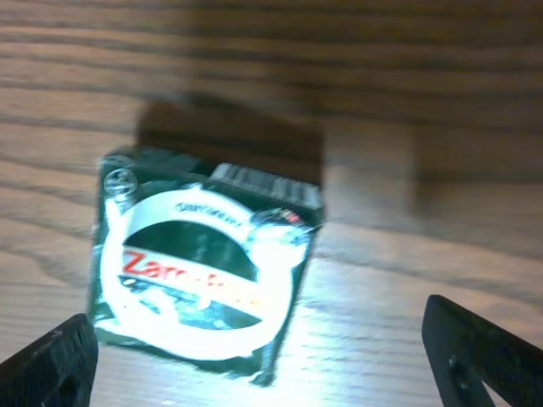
Which object has the greater depth, pixel x=520, y=172 or the small dark green packet seen at x=200, y=271? Use a full sentence. Comparing how far pixel x=520, y=172 and the small dark green packet seen at x=200, y=271 are from the camera, the farther is pixel x=520, y=172.
What's the camera's distance to pixel x=456, y=354? Use a full sentence. Seen from the camera, pixel x=456, y=354 lies at a depth of 7.6 centimeters.
Does the camera see pixel x=531, y=144 from a shorter distance than pixel x=496, y=348? no
If you stretched a string from pixel x=531, y=144 straight to the small dark green packet seen at x=200, y=271, how long would it be? Use a full sentence. The 3D distance between pixel x=531, y=144 and the small dark green packet seen at x=200, y=271 comes to 10.1 centimeters.
